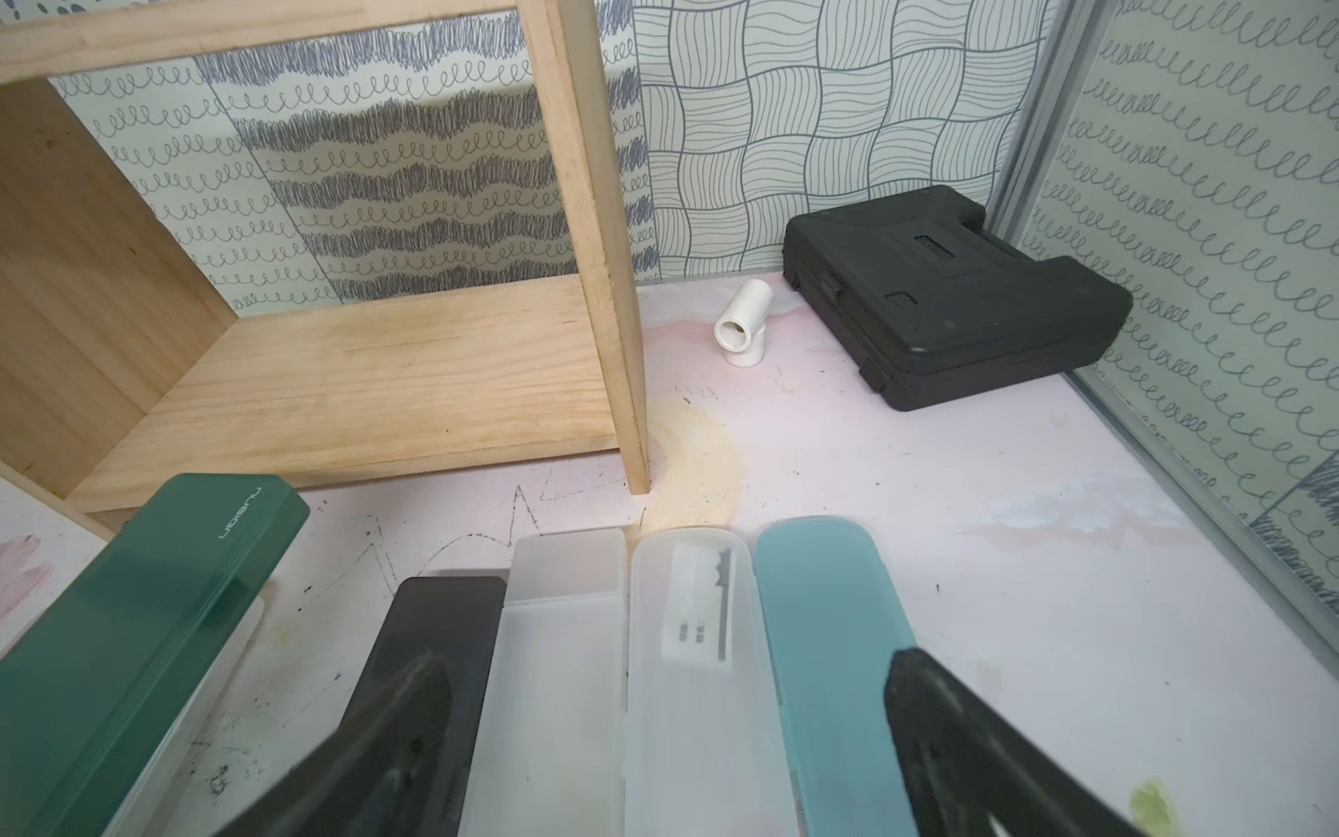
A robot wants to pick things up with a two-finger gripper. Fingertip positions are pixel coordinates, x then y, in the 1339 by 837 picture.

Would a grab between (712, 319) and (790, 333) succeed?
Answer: Yes

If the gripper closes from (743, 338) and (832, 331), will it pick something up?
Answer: No

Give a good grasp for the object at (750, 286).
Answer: [[707, 345], [782, 317]]

